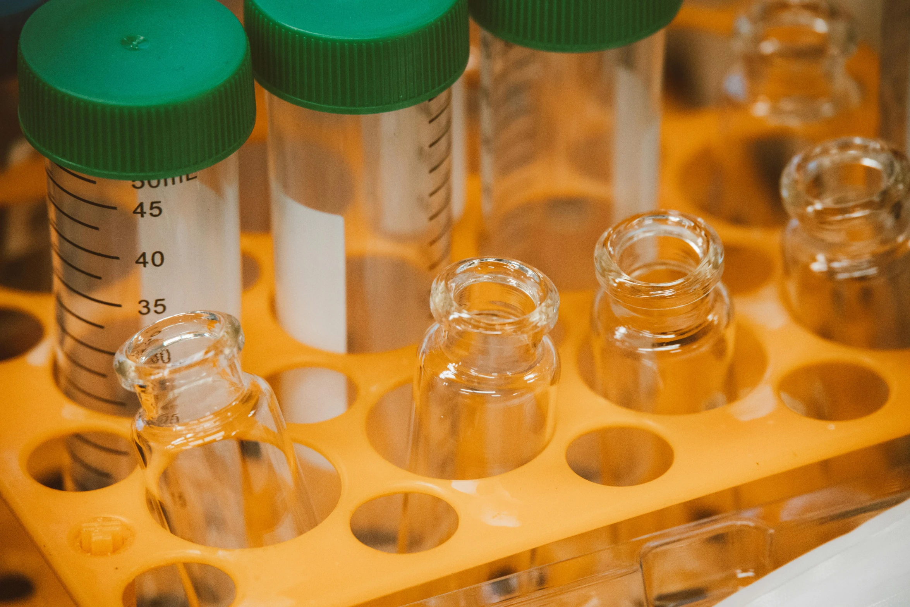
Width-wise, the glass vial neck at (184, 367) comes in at 2 cm.
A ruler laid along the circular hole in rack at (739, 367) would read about 3 cm.
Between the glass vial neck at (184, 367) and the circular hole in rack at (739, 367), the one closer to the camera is the glass vial neck.
